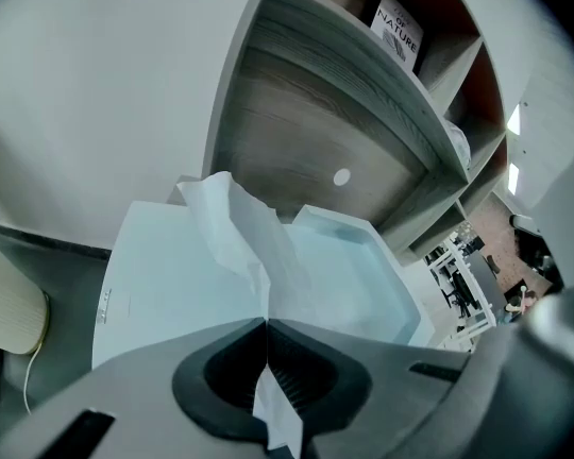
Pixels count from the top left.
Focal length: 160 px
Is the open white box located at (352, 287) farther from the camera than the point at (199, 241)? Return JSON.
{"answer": true}
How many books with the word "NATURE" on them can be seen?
There is one book with that word on it.
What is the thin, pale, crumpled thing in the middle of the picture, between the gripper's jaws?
It is a thin white sheet that looks like tissue or paper.
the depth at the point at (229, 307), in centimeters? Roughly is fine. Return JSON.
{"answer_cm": 16}
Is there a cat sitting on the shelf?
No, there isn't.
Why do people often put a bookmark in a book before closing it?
It lets them find the page where they stopped reading.
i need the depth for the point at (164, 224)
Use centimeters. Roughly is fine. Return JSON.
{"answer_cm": 19}
